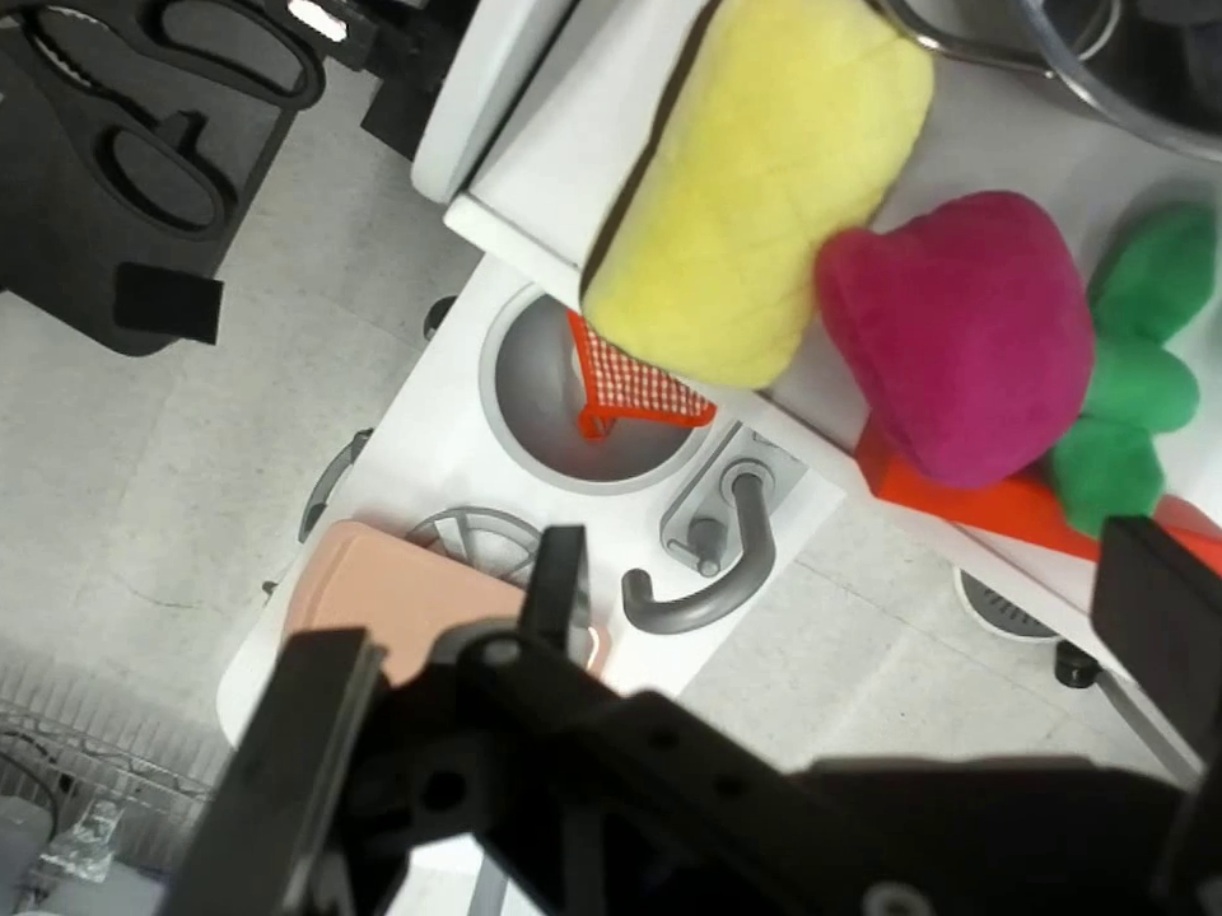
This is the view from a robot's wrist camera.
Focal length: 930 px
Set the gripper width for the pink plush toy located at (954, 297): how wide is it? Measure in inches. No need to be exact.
2in
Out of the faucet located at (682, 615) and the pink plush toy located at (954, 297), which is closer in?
the pink plush toy
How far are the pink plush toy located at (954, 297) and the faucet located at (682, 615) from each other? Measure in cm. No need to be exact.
37cm
